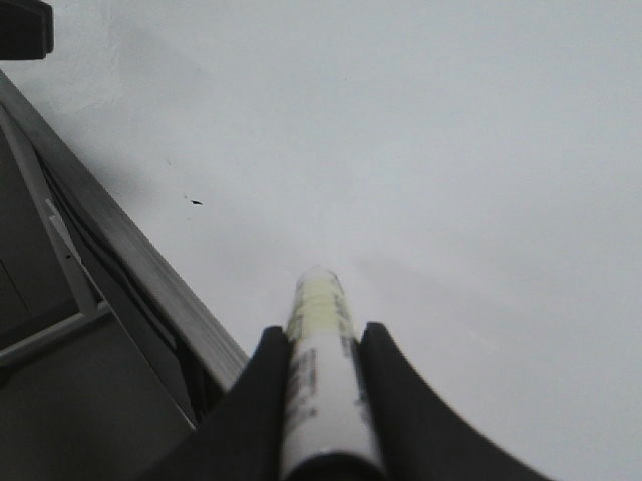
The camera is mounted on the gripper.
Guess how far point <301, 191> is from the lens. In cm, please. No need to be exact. 26 cm
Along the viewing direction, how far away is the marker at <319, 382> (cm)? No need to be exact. 9 cm
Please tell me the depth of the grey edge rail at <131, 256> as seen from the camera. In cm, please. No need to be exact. 29 cm
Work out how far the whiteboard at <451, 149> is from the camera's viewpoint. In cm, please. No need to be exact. 24 cm
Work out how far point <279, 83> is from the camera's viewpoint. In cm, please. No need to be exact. 30 cm
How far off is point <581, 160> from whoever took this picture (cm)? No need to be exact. 22 cm
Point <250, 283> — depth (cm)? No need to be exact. 26 cm
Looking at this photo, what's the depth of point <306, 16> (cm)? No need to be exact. 32 cm
